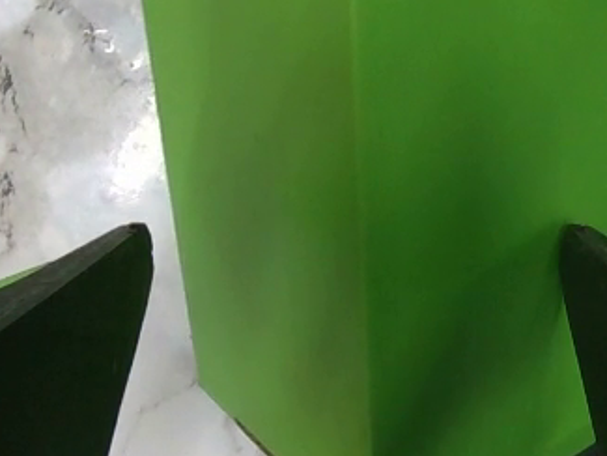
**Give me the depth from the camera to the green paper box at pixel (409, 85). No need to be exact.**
~0.11 m

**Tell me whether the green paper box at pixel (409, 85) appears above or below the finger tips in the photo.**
above

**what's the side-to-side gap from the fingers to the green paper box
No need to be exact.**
right: 0.01 m

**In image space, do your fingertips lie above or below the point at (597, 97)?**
below

